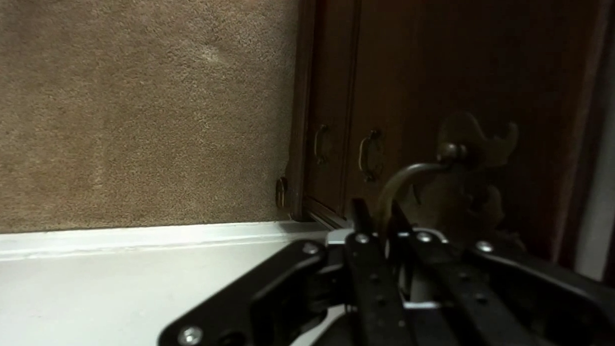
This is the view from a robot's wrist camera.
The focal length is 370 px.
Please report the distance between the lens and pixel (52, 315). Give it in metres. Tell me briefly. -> Somewhere near 0.474 m.
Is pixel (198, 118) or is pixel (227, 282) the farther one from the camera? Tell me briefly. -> Pixel (198, 118).
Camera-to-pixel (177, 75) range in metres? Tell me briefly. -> Approximately 0.737 m.
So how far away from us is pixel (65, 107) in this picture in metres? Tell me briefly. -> Its depth is about 0.679 m.
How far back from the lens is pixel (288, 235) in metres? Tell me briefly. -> Somewhere near 0.811 m.
